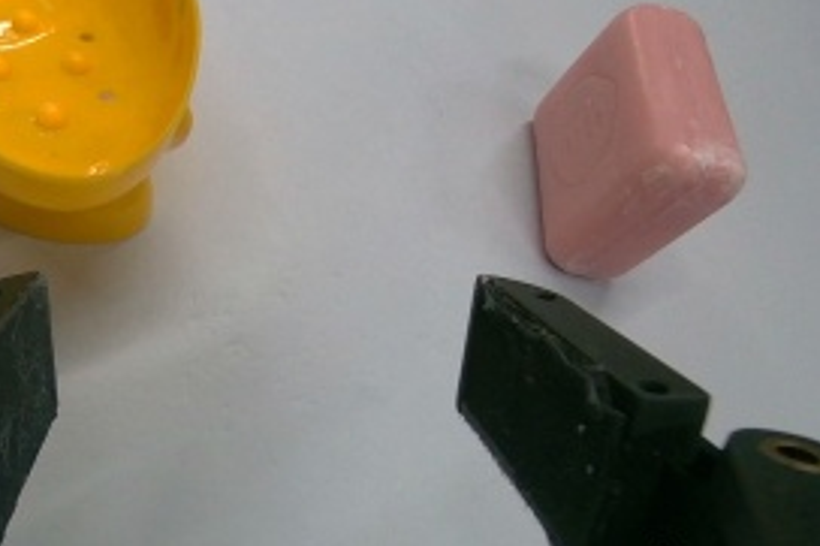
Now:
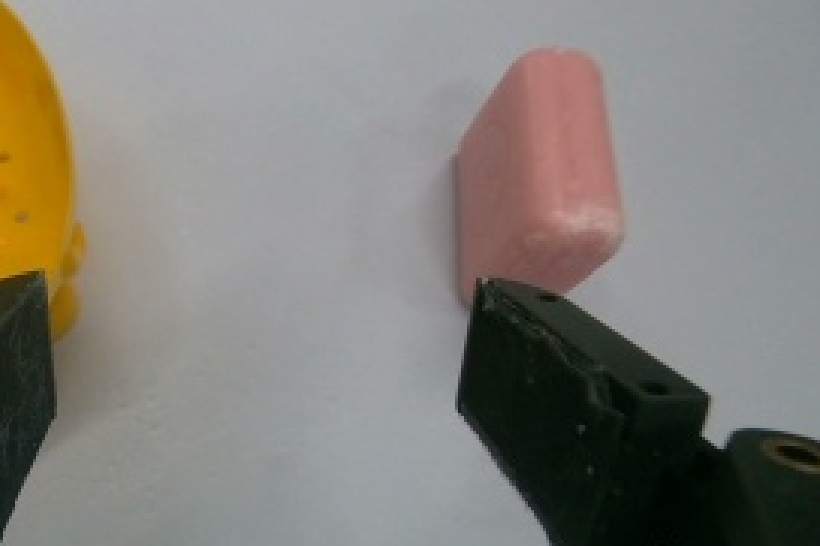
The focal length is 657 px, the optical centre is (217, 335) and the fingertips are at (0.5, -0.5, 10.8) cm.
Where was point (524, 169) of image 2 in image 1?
[638, 109]
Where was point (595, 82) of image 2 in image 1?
[700, 39]
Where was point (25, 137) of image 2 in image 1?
[115, 18]
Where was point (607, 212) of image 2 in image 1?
[731, 152]
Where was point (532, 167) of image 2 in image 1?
[647, 106]
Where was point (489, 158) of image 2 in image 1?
[586, 108]
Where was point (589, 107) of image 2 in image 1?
[698, 58]
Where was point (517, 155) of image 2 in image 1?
[626, 97]
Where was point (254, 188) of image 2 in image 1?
[333, 123]
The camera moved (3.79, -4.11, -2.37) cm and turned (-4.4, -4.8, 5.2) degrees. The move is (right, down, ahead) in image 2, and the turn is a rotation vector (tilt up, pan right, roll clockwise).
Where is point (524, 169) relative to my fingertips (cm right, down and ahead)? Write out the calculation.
In image 1: (638, 109)
Lens distortion: small
Without the rotation = (638, 109) rotated by (4.4, 4.8, -5.2) degrees = (709, -9)
Parallax in x = 709 - 524 = 185 px
Pixels from centre = 709 - 217 = 492 px
Depth = (focal length * move right - pixels from centre * move ahead) / parallax = (657 * 3.79 - 492 * (-2.37)) / 185 = (2490.03 - (-1166.04)) / 185 = 3656.07 / 185 = 19.8 cm
Right of the camera = (x - centre x) * depth / focal length = (524 - 217) * 19.8 / 657 = 9.3 cm
Down from the camera = (y - centre y) * depth / focal length = (169 - 335) * 19.8 / 657 = -5.0 cm
From the fingertips = (right, down, depth) - fingertips = (9.3, -5.0, 19.8) - (0.5, -0.5, 10.8) = (8.8, -4.5, 9.0) cm
Between the fingers? no
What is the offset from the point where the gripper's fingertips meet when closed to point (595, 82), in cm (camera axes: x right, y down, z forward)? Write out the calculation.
In image 1: (700, 39)
Lens distortion: small
Without the rotation = (700, 39) rotated by (4.4, 4.8, -5.2) degrees = (779, -99)
Parallax in x = 779 - 595 = 184 px
Pixels from centre = 779 - 217 = 562 px
Depth = (focal length * move right - pixels from centre * move ahead) / parallax = (657 * 3.79 - 562 * (-2.37)) / 184 = (2490.03 - (-1331.94)) / 184 = 3821.97 / 184 = 20.8 cm
Right of the camera ~ 12.1 cm
Down from the camera ~ -8.1 cm
From the fingertips = (right, down, depth) - fingertips = (12.1, -8.1, 20.8) - (0.5, -0.5, 10.8) = (11.6, -7.6, 10.0) cm
Between the fingers? no
